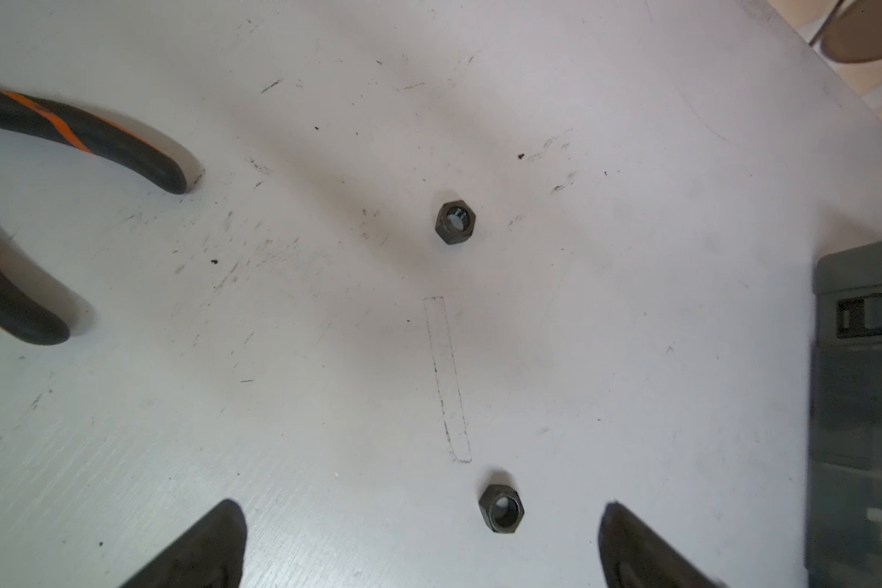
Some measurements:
Q: From this photo, how wide is the black nut at column 500, row 505? No need to be exact.
A: 2 cm
Q: What is the depth value of the black nut at column 500, row 505? No need to be exact.
A: 20 cm
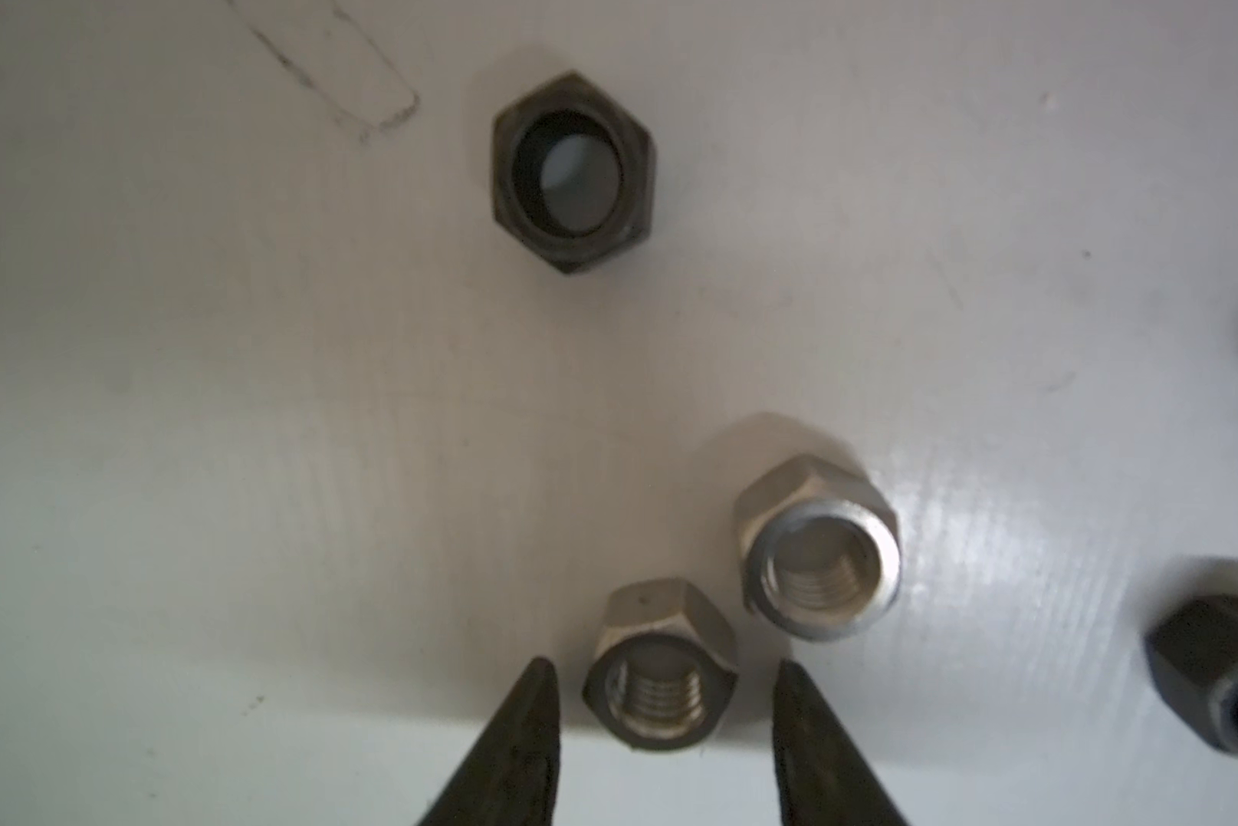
Q: From this photo, how wide is the silver nut at column 814, row 557? No need to be exact.
A: 2 cm
Q: What is the depth value of the silver nut at column 814, row 557? No need to be exact.
A: 9 cm
